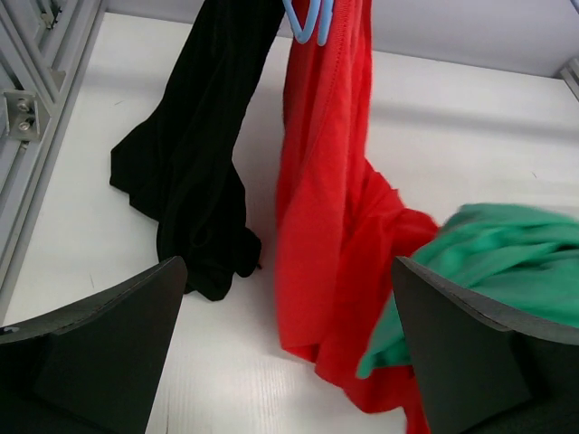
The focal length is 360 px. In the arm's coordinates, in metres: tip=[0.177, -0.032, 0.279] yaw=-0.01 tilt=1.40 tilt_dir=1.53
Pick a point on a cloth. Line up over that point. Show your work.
Cloth: at (174, 167)
Where the gripper would land: (247, 359)
Error right in the image ≈ -0.092 m
Error up in the image ≈ 0.166 m
Image right, in the arm's axes = (cos(yaw), sin(yaw)) = (cos(-0.01), sin(-0.01)) = (1.000, -0.010)
Image up, in the arm's axes = (-sin(yaw), cos(yaw)) = (0.010, 1.000)
Move = error right · image right + error up · image up = -0.092 · (1.000, -0.010) + 0.166 · (0.010, 1.000) = (-0.090, 0.167) m
Goal = tip + move = (0.177, -0.032) + (-0.090, 0.167) = (0.087, 0.135) m
Length of the move = √((-0.090)² + 0.167²) = 0.190 m
Lined up to begin with (within 0.02 m)? 0.190 ≥ 0.02, so no
